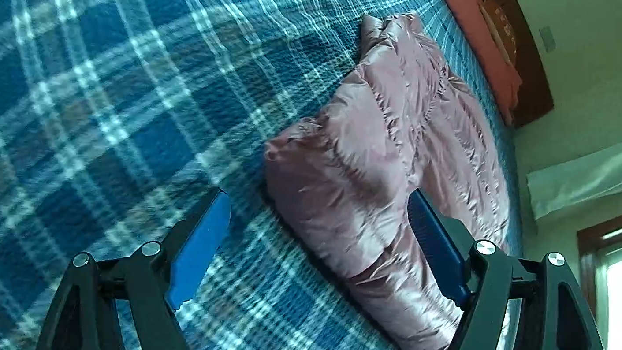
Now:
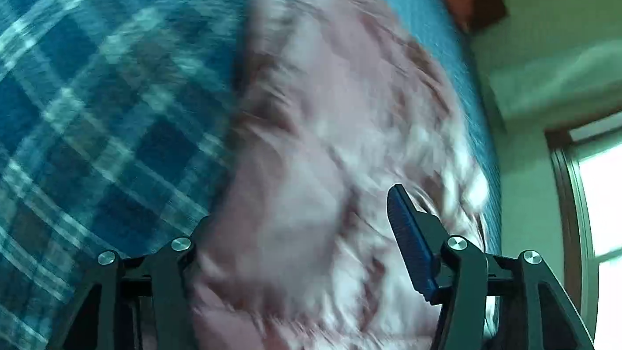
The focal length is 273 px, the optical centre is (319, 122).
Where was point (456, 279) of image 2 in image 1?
on the gripper
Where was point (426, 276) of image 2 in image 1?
on the gripper
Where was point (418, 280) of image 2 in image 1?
on the gripper
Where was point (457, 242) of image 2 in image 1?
on the gripper
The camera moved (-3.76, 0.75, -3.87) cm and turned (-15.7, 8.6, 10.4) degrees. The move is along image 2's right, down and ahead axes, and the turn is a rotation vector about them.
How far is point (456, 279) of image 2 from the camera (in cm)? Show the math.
In image 1: it moves with the camera, so can't triangulate
Depth ≈ 5.8 cm
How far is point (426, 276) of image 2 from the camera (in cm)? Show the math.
In image 1: it moves with the camera, so can't triangulate
Depth ≈ 6.8 cm
